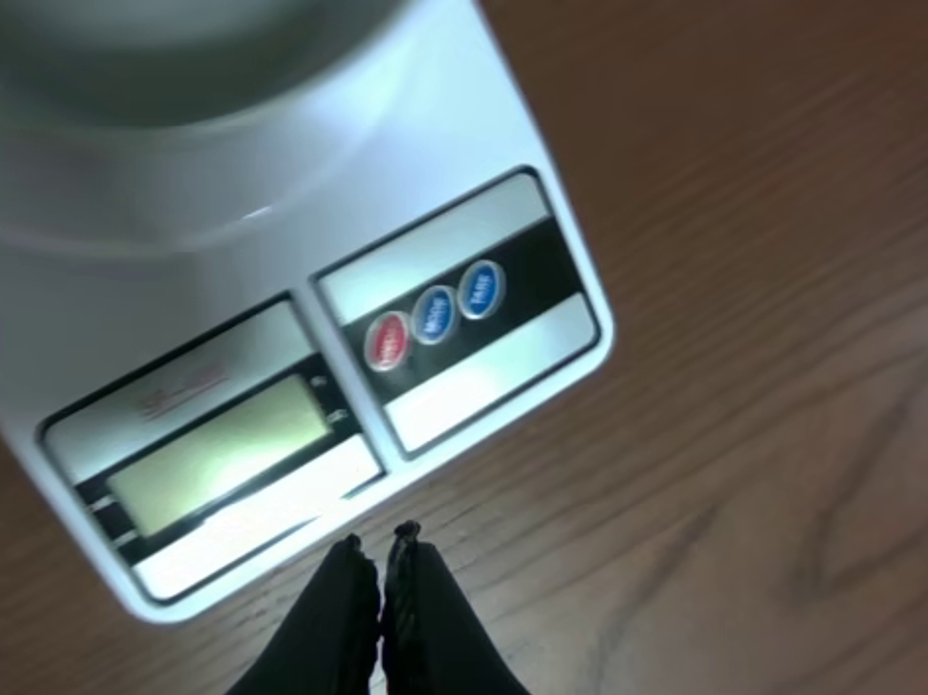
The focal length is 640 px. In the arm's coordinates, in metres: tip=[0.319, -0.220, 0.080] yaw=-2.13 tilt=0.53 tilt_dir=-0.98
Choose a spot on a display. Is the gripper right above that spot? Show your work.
Display: pixel (270, 426)
Going straight down, the gripper lands at: (317, 489)
Error right in the picture ≈ -0.012 m
Error up in the picture ≈ 0.017 m
Picture right, in the arm's axes = (cos(yaw), sin(yaw)) = (cos(-2.13), sin(-2.13)) = (-0.531, -0.848)
Picture up, in the arm's axes = (-sin(yaw), cos(yaw)) = (0.848, -0.531)
Move = error right * picture right + error up * picture up = -0.012 * (-0.531, -0.848) + 0.017 * (0.848, -0.531) = (0.021, 0.001) m
Target = tip + move = (0.319, -0.220) + (0.021, 0.001) = (0.340, -0.219) m
Length of the move = sqrt(0.021^2 + 0.001^2) = 0.021 m
Lined up (within 0.02 m)? 0.021 >= 0.02, so no
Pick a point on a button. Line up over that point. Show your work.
Button: pixel (436, 308)
Going straight down, the gripper lands at: (317, 489)
Error right in the picture ≈ 0.030 m
Error up in the picture ≈ 0.048 m
Picture right, in the arm's axes = (cos(yaw), sin(yaw)) = (cos(-2.13), sin(-2.13)) = (-0.531, -0.848)
Picture up, in the arm's axes = (-sin(yaw), cos(yaw)) = (0.848, -0.531)
Move = error right * picture right + error up * picture up = 0.030 * (-0.531, -0.848) + 0.048 * (0.848, -0.531) = (0.025, -0.051) m
Target = tip + move = (0.319, -0.220) + (0.025, -0.051) = (0.344, -0.271) m
Length of the move = sqrt(0.025^2 + (-0.051)^2) = 0.057 m
Lined up to begin with (within 0.02 m)? 0.057 >= 0.02, so no
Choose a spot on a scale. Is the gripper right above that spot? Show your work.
Scale: pixel (231, 382)
Going straight down, the gripper lands at: (317, 489)
Error right in the picture ≈ -0.022 m
Error up in the picture ≈ 0.028 m
Picture right, in the arm's axes = (cos(yaw), sin(yaw)) = (cos(-2.13), sin(-2.13)) = (-0.531, -0.848)
Picture up, in the arm's axes = (-sin(yaw), cos(yaw)) = (0.848, -0.531)
Move = error right * picture right + error up * picture up = -0.022 * (-0.531, -0.848) + 0.028 * (0.848, -0.531) = (0.035, 0.004) m
Target = tip + move = (0.319, -0.220) + (0.035, 0.004) = (0.354, -0.216) m
Length of the move = sqrt(0.035^2 + 0.004^2) = 0.035 m
Lined up (within 0.02 m)? 0.035 >= 0.02, so no
